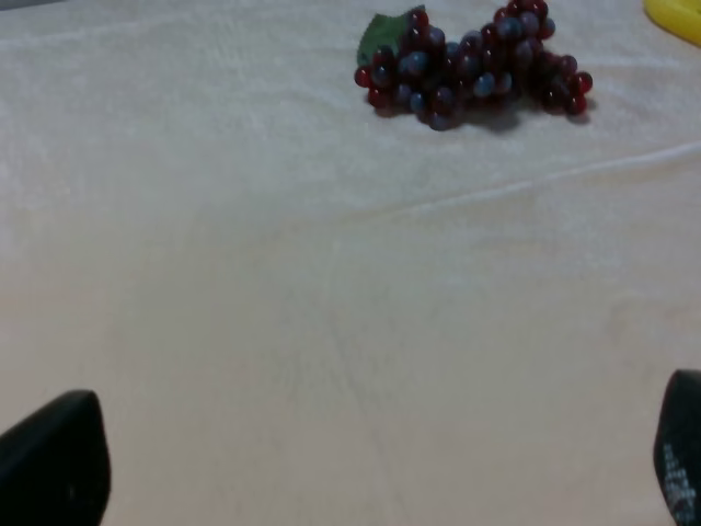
How do pixel column 478, row 413 and pixel column 116, row 215 compare, which is closer to the camera?
a) pixel column 116, row 215
b) pixel column 478, row 413
b
Checking: how far is pixel column 520, row 498 from my camera right now?
a) 8.3 cm
b) 4.2 cm
c) 31.6 cm
d) 16.2 cm
c
Is pixel column 515, row 444 more remote from the camera than pixel column 119, row 93?
a) No
b) Yes
a
Pixel column 399, row 416 or pixel column 260, row 86, which one's closer?
a) pixel column 399, row 416
b) pixel column 260, row 86
a
Estimate the real-world distance between pixel column 119, row 93 and pixel column 116, row 215.
a) 13.5 cm
b) 27.5 cm
a
